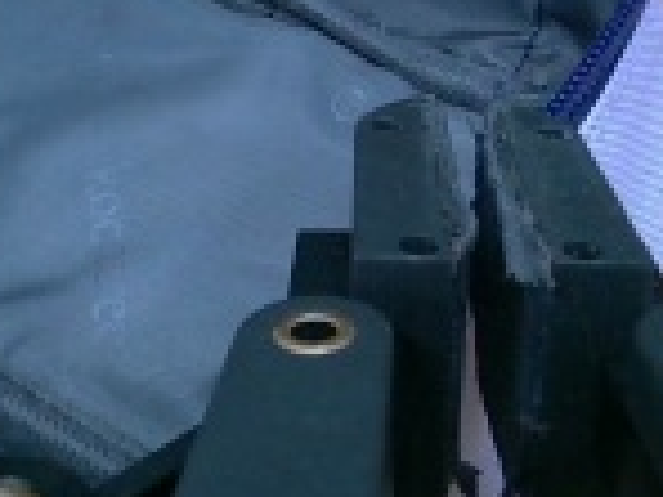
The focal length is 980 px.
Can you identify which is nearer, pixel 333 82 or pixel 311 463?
pixel 311 463

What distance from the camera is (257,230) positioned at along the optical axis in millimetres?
160

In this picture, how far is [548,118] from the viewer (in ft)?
0.322

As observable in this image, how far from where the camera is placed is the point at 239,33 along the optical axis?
18.8cm

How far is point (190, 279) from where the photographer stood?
0.155m

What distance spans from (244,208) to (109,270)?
2.4 centimetres

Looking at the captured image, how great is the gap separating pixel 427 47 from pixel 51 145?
71mm

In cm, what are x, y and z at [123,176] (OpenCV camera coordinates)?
(-3.6, -1.3, 17.2)

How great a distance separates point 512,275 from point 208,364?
70 mm

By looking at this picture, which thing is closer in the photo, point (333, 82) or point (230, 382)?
point (230, 382)

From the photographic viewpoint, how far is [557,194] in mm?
85

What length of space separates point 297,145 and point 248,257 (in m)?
0.025

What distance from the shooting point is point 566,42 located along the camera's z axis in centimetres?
16.6

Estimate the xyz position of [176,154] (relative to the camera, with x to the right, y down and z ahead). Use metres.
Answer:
(-0.027, -0.017, 0.173)

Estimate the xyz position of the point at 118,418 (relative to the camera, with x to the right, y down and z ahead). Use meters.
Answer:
(-0.028, 0.022, 0.133)

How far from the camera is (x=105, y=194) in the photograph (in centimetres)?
17.0

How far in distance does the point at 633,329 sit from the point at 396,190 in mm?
24

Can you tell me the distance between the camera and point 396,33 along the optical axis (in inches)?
7.06

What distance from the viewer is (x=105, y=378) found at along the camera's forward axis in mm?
141
